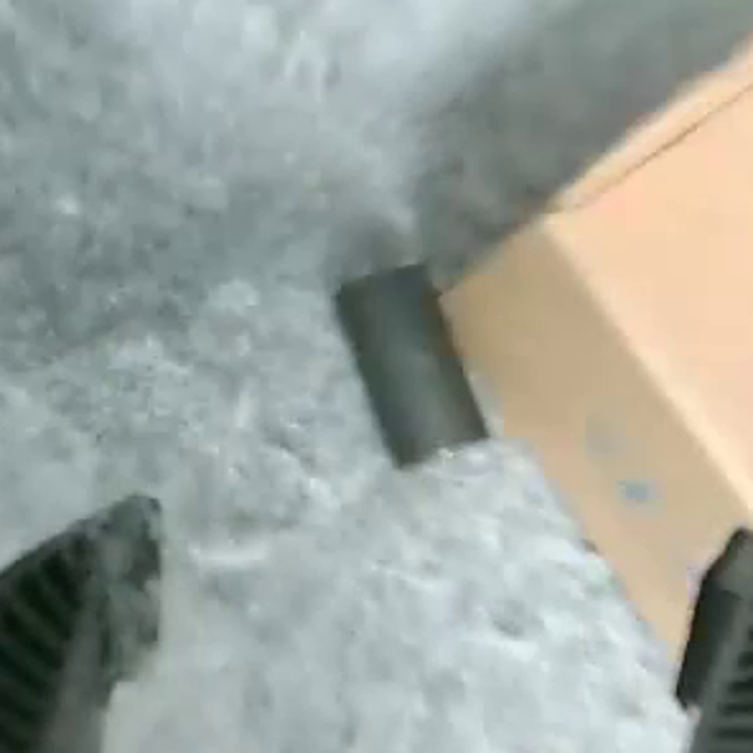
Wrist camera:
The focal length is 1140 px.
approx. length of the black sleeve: 3.3 centimeters
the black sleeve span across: 1.8 centimeters
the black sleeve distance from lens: 20.2 centimeters
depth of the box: 23.3 centimeters
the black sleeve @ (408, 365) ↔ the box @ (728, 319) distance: 7.6 centimeters
